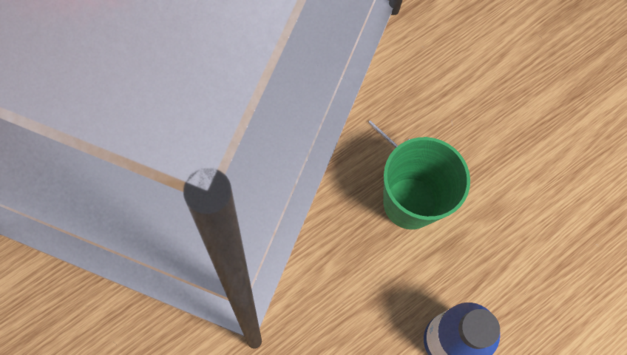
The spot at (x=301, y=183) appears at a camera distance of 68.7 centimeters.
Along the camera's viewing axis, the cup at (x=424, y=183) is 70.2 centimeters out.
Seen from the camera, the spot at (x=102, y=313) lies at a depth of 65.3 centimeters.
Measured in 3D, the distance from the cup at (x=424, y=183) to the spot at (x=301, y=183) is 12.2 centimeters.
